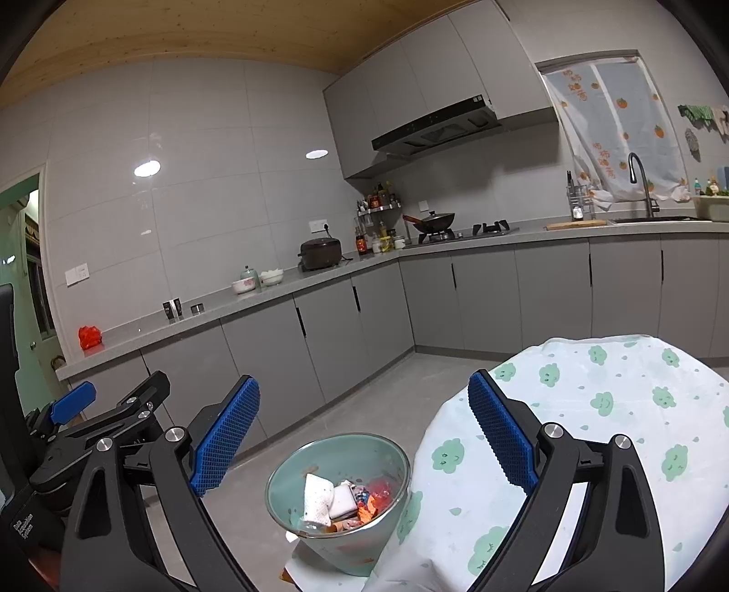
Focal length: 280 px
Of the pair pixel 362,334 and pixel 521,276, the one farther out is pixel 362,334.
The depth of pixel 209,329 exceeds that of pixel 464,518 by 850mm.
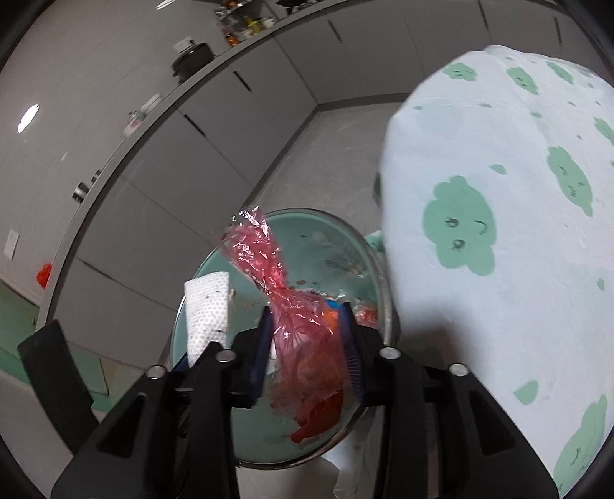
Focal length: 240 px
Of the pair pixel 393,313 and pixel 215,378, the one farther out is pixel 393,313.
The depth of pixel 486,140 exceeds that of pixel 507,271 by 40mm.
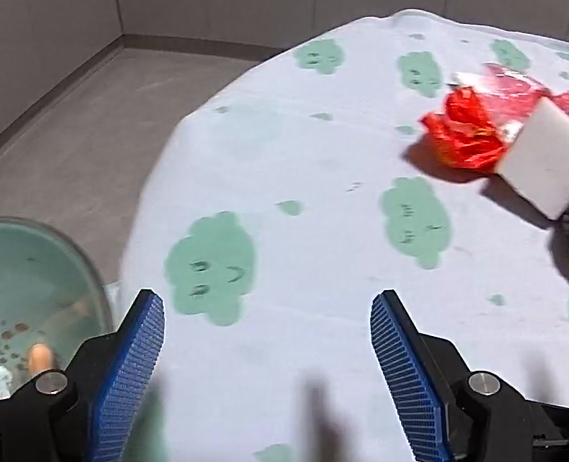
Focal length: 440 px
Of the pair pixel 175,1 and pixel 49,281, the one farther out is pixel 175,1.
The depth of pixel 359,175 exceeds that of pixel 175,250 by 46mm.
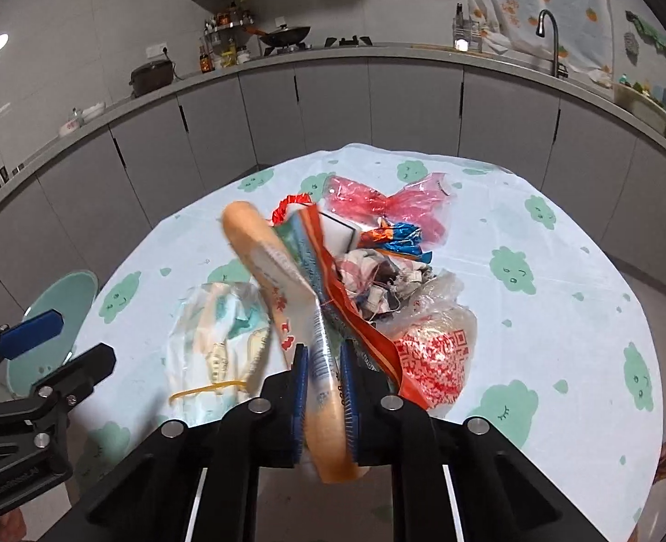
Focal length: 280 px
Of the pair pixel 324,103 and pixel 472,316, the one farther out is pixel 324,103.
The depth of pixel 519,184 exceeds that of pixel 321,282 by 187mm.
